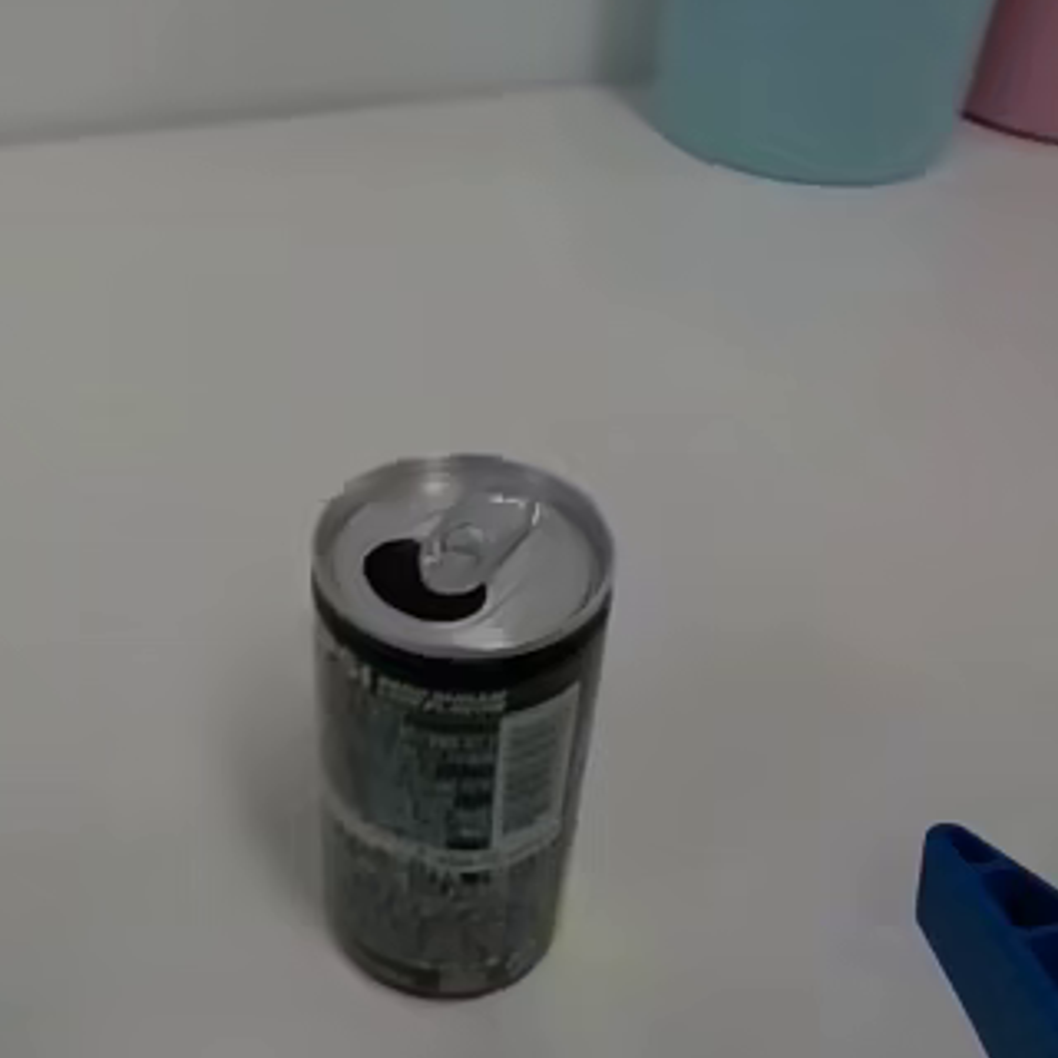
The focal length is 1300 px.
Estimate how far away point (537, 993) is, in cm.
27.2
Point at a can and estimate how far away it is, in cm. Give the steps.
Position in the image: (464, 735)
Edges: (319, 727), (590, 727)
Span in pixels = 590 - 319 = 271 px
Actual span ~ 4.9 cm
Depth = focal length * actual span / span in pixels = 1300 * 4.9 / 271 = 23.5 cm
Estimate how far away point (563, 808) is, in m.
0.24
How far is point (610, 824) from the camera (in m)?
0.31
